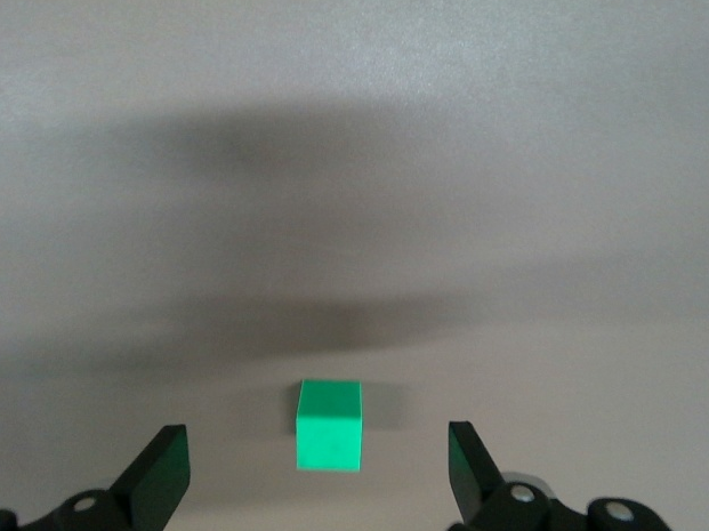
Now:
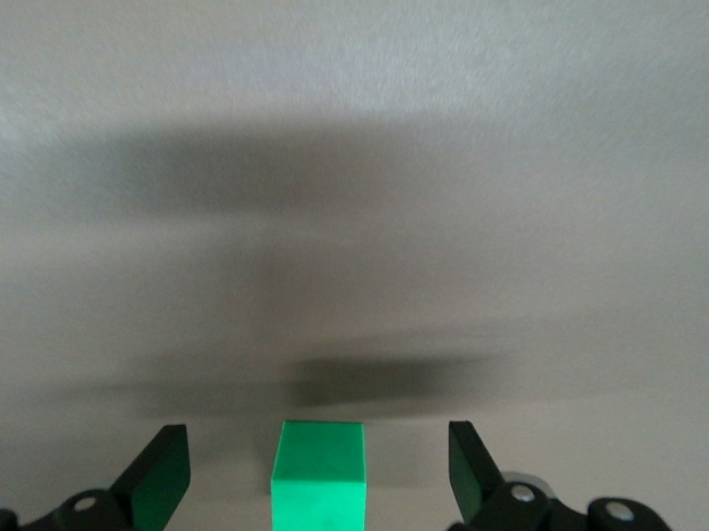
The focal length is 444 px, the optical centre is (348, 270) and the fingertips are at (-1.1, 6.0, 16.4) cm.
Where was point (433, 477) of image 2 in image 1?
[421, 409]
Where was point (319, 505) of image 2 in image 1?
[329, 435]
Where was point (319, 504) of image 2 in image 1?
[329, 434]
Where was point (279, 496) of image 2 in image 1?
[301, 428]
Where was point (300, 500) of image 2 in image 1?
[316, 431]
